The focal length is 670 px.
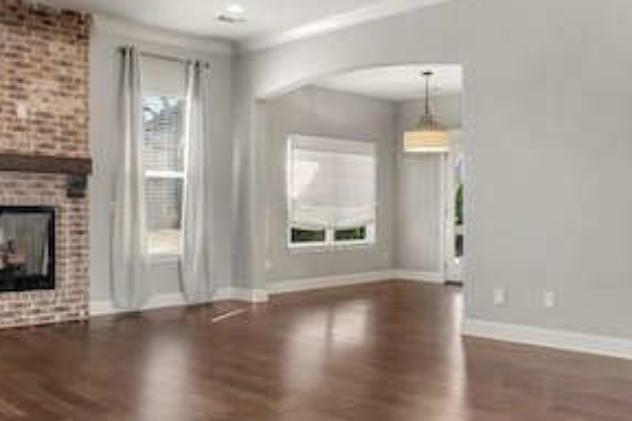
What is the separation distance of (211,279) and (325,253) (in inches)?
92.3

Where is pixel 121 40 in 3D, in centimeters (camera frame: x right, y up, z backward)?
(-211, 184, -707)

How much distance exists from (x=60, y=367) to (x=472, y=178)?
3.70 metres

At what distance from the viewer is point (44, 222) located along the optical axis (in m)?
6.45

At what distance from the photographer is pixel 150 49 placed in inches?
289

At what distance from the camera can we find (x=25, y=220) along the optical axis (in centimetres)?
633

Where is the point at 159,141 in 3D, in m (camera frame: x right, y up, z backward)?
(-1.79, 0.78, -7.44)

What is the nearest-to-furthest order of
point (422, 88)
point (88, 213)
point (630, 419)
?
point (630, 419) → point (88, 213) → point (422, 88)

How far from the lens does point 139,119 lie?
7.07 meters

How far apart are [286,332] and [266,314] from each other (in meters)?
1.04

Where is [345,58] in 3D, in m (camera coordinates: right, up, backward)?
(0.29, 1.58, -6.95)

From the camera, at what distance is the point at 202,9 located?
21.6 feet

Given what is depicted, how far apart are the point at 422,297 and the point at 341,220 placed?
6.21 feet

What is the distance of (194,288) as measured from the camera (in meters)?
7.62

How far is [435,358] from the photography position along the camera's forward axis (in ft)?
16.6

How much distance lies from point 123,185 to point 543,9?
14.1 ft

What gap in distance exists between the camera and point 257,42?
7850 mm

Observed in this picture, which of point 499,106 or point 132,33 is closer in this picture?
point 499,106

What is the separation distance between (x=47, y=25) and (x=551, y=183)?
490cm

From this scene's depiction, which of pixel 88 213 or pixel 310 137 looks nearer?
pixel 88 213

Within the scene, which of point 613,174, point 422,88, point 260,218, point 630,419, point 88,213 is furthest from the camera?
point 422,88

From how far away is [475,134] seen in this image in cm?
592

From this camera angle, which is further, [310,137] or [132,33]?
[310,137]
